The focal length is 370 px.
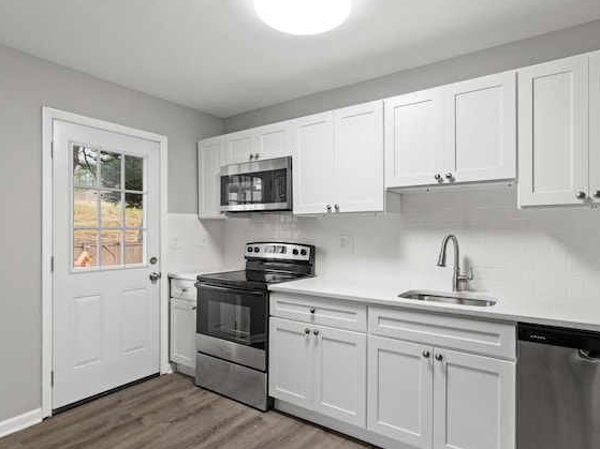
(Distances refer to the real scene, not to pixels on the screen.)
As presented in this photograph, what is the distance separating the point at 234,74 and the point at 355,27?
41.9 inches

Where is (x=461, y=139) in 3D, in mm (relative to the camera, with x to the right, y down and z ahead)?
(925, -485, 2127)

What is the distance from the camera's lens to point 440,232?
2524mm

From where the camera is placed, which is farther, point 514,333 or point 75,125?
point 75,125

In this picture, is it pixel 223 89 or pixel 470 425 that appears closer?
pixel 470 425

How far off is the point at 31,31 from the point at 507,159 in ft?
9.19

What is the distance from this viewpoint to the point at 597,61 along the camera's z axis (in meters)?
1.76

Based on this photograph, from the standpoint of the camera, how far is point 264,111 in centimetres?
361

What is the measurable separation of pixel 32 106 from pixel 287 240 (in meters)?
2.06

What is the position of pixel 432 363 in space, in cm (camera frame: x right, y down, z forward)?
(69, 73, 191)

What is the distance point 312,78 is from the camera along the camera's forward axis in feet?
9.60

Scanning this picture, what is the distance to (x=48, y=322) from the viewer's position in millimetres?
2592

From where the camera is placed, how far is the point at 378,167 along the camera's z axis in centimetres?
246

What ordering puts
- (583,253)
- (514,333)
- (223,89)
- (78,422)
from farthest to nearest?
(223,89) → (78,422) → (583,253) → (514,333)

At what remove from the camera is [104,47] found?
8.13ft

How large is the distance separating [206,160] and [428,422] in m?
2.84

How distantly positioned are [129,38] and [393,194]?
6.32ft

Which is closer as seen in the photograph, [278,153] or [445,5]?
[445,5]

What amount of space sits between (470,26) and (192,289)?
2.74 meters

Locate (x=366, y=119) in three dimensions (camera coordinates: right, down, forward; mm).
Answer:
(450, -704, 2521)

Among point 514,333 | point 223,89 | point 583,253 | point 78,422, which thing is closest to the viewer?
point 514,333

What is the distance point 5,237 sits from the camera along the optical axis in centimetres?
242

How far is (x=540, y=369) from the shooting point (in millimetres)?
1625
